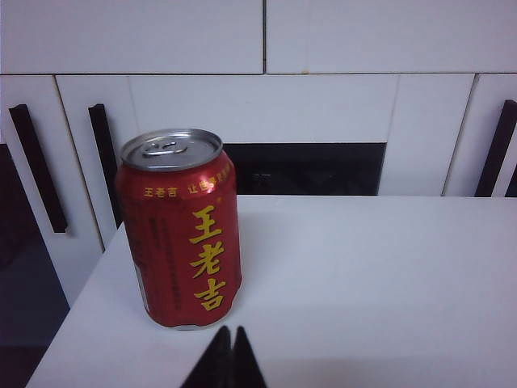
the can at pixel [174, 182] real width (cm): 6.0
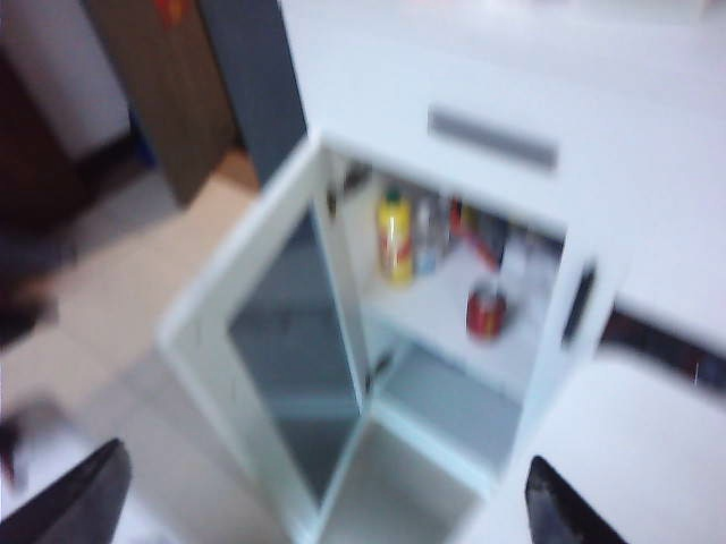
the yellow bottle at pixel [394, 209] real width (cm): 6.0
